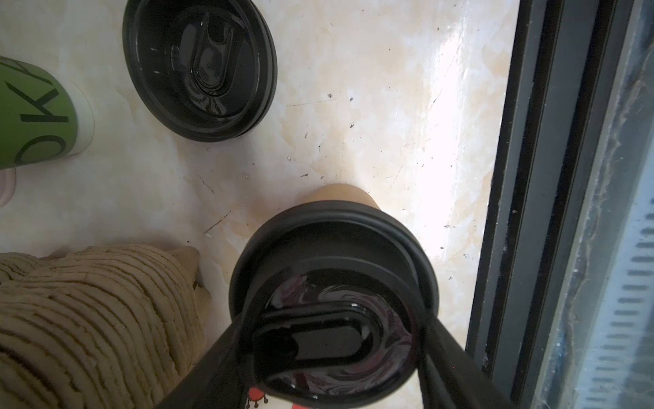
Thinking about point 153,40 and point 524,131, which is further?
point 524,131

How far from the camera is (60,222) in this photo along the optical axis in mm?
215

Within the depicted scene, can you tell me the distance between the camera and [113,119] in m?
0.19

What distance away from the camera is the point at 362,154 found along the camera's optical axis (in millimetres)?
179

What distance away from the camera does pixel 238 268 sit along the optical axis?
89mm

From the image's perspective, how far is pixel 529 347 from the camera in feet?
0.68

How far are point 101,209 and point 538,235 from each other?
375 mm

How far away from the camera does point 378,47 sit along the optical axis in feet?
0.53

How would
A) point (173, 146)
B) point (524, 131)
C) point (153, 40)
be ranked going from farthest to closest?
point (173, 146) > point (524, 131) > point (153, 40)

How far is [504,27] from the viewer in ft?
0.50

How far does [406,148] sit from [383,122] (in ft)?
0.08

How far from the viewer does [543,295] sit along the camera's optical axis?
0.19 meters

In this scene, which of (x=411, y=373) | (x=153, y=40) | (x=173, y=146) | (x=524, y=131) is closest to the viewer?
(x=411, y=373)

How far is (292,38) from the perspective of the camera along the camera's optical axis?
0.16 m

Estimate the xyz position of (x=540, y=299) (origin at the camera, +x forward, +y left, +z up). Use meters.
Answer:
(0.195, -0.180, -0.083)

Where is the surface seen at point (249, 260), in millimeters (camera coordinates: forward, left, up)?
(89, 31, -23)

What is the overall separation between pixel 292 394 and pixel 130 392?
0.10 meters

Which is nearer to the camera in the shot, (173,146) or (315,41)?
(315,41)

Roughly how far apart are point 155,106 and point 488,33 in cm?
22.5

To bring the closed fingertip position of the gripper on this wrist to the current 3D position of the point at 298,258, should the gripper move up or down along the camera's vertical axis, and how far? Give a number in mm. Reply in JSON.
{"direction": "up", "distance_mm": 31}

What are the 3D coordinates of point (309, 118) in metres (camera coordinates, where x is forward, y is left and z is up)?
(0.175, 0.015, 0.056)

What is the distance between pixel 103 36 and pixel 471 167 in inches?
11.59

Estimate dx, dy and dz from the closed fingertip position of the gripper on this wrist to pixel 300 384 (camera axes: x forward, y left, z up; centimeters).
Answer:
(-0.7, 1.1, -1.7)

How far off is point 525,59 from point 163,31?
0.24 meters

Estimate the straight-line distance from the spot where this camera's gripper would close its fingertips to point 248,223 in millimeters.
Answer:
130

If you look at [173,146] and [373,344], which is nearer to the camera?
[373,344]

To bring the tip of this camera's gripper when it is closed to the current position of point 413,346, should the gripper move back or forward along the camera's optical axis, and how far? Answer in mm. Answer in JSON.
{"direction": "back", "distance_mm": 18}
